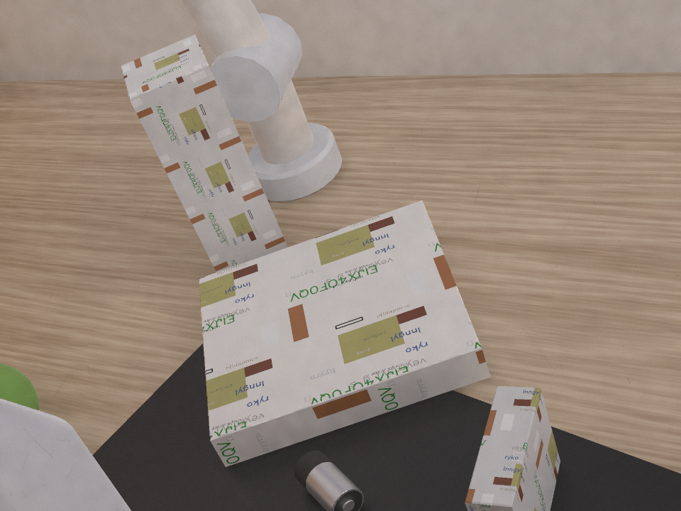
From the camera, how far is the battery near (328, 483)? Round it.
Relative to the camera, the battery near (328, 483) sits at a depth of 70 cm.
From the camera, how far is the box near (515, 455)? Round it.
Relative to the camera, the box near (515, 455) sits at a depth of 61 cm.
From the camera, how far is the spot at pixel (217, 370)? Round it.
Relative to the camera, the spot at pixel (217, 370) sits at a depth of 81 cm.
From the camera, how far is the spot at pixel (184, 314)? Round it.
Relative to the camera, the spot at pixel (184, 314) sits at a depth of 94 cm.
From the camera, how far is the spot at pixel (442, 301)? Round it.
Relative to the camera, the spot at pixel (442, 301) sits at a depth of 79 cm.
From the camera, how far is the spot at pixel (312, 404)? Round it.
Relative to the camera, the spot at pixel (312, 404) sits at a depth of 75 cm.
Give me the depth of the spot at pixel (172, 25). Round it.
The scene depth at the spot at pixel (172, 25) is 126 cm.
